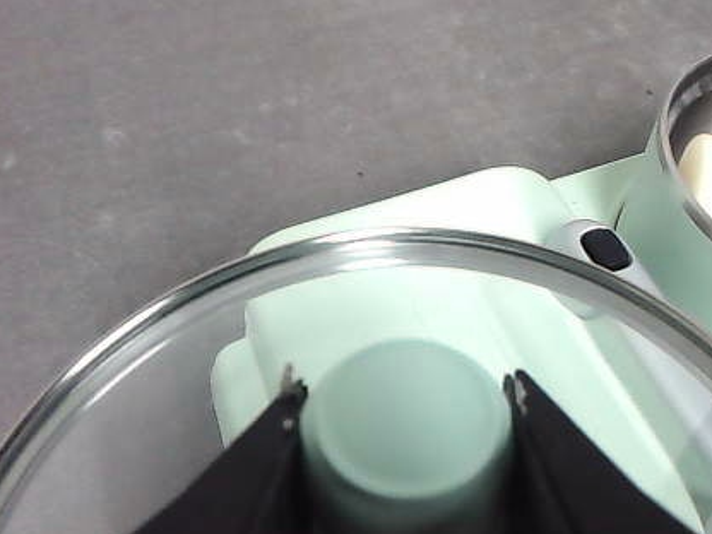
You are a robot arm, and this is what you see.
<question>What's the z-distance of the point at (x=315, y=435) from the camera? In centimeters, please. Tell me briefly.</question>
<answer>Depth: 10.2 cm.</answer>
<question>please estimate depth for the point at (x=57, y=242)
In centimeters, please. Tell me briefly.</question>
<answer>47.2 cm, roughly.</answer>
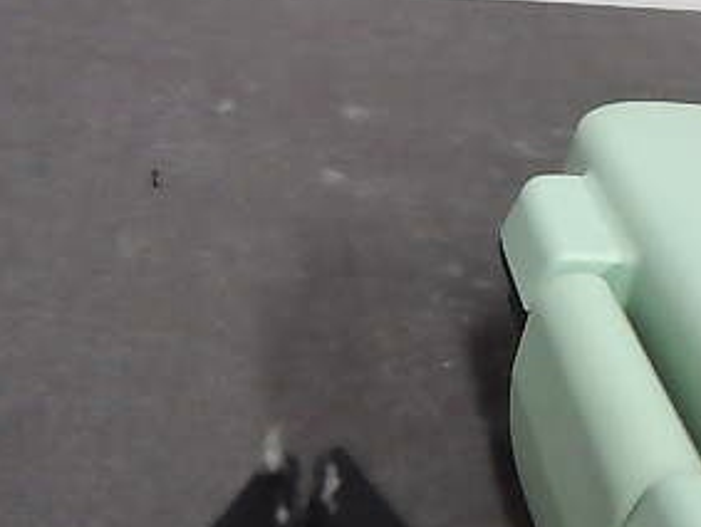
<question>What's the z-distance of the point at (x=642, y=288) from the camera? In centimeters, please. Tell me briefly.</question>
<answer>Depth: 28.1 cm.</answer>
<question>please estimate depth for the point at (x=556, y=127)
In centimeters, please. Tell me briefly.</question>
<answer>55.1 cm, roughly.</answer>
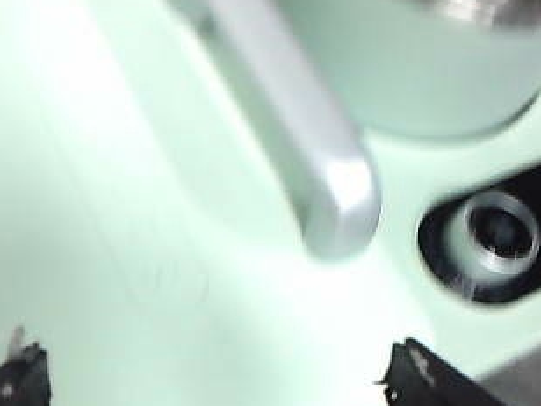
<question>What's the z-distance of the point at (x=262, y=64) from the camera? In centimeters, please. Tell me briefly.</question>
<answer>Depth: 26.8 cm.</answer>
<question>please estimate depth for the point at (x=494, y=94)
In centimeters, please. Tell me briefly.</question>
<answer>32.9 cm, roughly.</answer>
